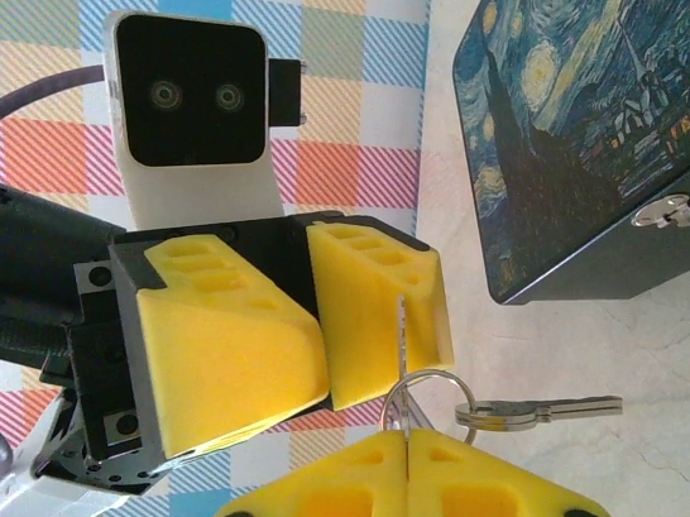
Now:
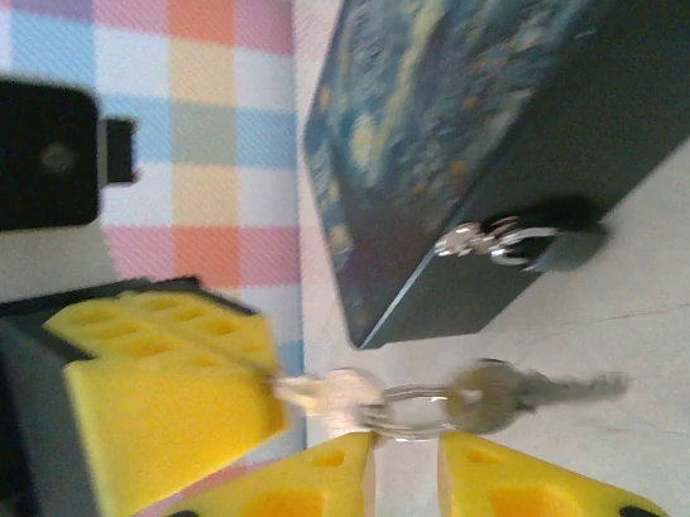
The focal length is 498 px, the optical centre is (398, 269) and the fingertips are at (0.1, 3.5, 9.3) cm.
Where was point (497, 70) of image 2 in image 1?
out of view
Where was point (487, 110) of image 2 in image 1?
out of view
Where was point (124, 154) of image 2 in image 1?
[293, 95]
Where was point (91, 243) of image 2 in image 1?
[258, 179]
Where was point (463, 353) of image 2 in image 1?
[603, 317]
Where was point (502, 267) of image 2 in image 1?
out of view
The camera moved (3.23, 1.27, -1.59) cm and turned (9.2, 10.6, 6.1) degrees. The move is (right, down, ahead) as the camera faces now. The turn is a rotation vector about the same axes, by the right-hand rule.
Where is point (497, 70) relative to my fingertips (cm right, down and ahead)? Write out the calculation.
In image 1: out of view, so can't triangulate
Depth by eye ≈ 16.6 cm
Right of the camera = (x - centre x) × depth / focal length = (497 - 398) × 16.6 / 498 = 3.3 cm
Down from the camera = (y - centre y) × depth / focal length = (70 - 269) × 16.6 / 498 = -6.6 cm
From the fingertips = (right, down, depth) - fingertips = (3.3, -6.6, 16.6) - (0.1, 3.5, 9.3) = (3.2, -10.1, 7.3) cm
Between the fingers? no
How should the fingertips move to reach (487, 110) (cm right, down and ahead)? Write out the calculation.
In image 1: out of view, so can't triangulate
Depth by eye ≈ 17.2 cm
Right of the camera = (x - centre x) × depth / focal length = (487 - 398) × 17.2 / 498 = 3.1 cm
Down from the camera = (y - centre y) × depth / focal length = (110 - 269) × 17.2 / 498 = -5.5 cm
From the fingertips = (right, down, depth) - fingertips = (3.1, -5.5, 17.2) - (0.1, 3.5, 9.3) = (3.0, -9.0, 7.9) cm
Between the fingers? no
